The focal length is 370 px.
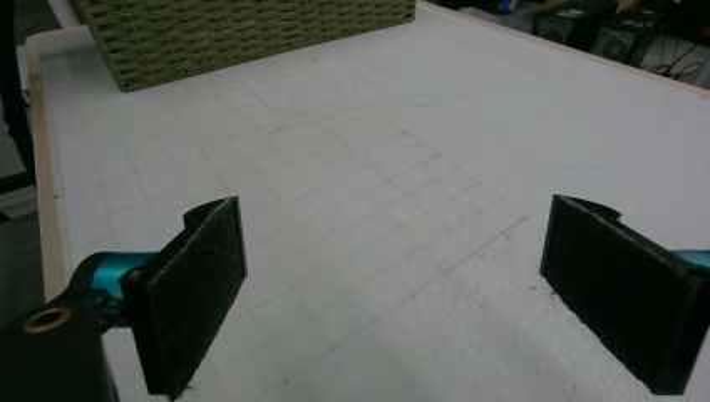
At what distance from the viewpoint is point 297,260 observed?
0.204 m

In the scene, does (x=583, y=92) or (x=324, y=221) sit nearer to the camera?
(x=324, y=221)

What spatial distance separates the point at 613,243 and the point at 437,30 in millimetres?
475

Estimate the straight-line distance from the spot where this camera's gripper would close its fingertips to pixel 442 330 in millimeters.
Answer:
86

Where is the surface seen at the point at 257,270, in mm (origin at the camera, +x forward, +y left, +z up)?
(199, 53, -38)

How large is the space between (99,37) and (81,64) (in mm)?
129

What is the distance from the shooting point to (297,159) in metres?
0.273

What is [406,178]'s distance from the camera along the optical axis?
254 mm

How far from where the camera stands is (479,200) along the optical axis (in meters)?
0.237

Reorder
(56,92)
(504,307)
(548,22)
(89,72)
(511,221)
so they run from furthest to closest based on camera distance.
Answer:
(548,22) > (89,72) > (56,92) > (511,221) > (504,307)

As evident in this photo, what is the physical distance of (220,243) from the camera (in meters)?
0.090

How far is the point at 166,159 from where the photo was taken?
0.277 m

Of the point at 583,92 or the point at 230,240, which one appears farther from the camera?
the point at 583,92

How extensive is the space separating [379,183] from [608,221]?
0.179m

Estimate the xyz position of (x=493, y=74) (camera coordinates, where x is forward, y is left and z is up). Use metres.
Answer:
(0.378, -0.144, 0.131)

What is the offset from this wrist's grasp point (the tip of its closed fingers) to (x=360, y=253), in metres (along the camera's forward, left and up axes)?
(0.094, 0.005, -0.023)

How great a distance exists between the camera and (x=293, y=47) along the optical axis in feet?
1.426

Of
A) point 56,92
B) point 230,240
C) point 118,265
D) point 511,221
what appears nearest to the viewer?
point 118,265

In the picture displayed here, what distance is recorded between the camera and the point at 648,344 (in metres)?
0.067

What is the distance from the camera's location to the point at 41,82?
391 mm

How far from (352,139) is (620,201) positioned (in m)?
0.189

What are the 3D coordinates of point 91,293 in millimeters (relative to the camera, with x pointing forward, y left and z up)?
(69, 50, -18)

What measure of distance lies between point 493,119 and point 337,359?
239 mm

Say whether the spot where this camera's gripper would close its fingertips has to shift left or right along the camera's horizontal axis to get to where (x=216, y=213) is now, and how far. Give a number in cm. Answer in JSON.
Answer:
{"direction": "left", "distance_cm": 4.3}

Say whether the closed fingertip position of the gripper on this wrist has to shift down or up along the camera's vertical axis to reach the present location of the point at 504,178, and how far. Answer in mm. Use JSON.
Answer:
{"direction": "up", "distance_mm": 22}

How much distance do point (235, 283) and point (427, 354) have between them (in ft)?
0.337

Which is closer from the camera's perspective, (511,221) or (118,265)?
(118,265)
